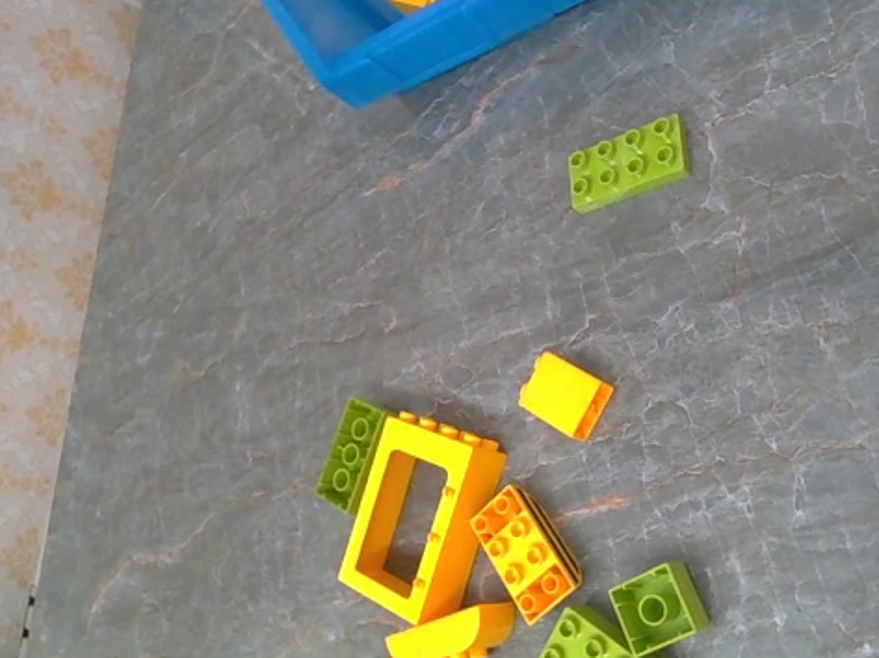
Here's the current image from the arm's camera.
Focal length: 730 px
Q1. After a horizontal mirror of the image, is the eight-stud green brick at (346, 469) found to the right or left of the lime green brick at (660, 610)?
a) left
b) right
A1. b) right

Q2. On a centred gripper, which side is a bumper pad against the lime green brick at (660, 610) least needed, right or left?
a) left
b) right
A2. a) left

